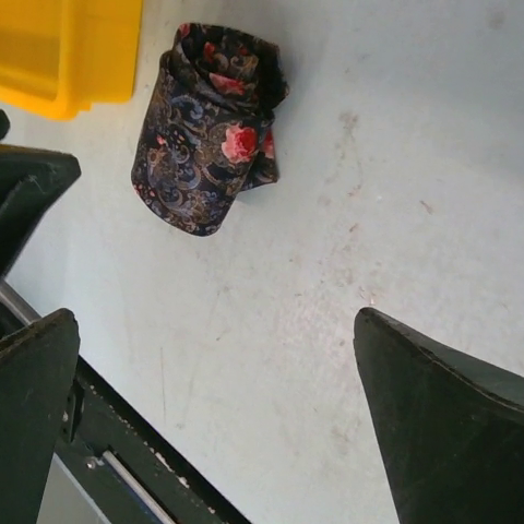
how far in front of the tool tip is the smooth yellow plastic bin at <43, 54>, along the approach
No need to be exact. It's 31 centimetres.
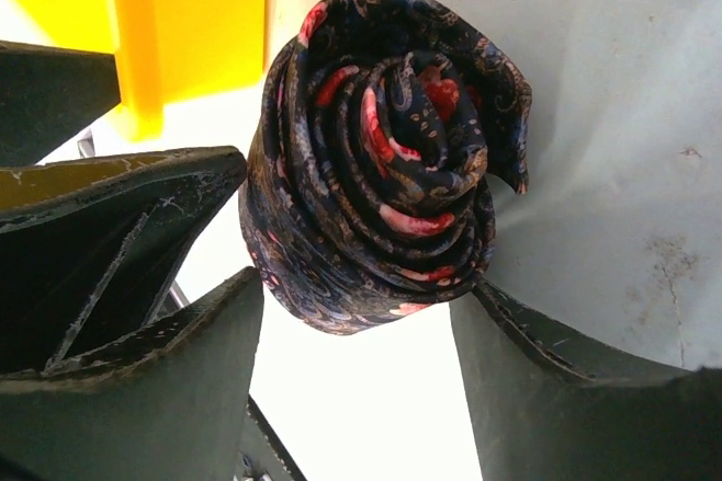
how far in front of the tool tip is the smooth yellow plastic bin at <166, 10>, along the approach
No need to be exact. It's 7 centimetres.
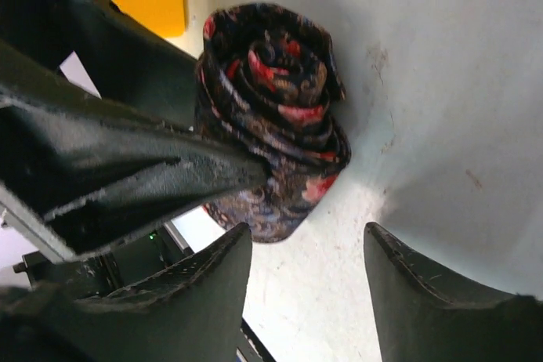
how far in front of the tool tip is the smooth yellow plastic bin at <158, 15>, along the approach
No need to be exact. It's 14 centimetres.
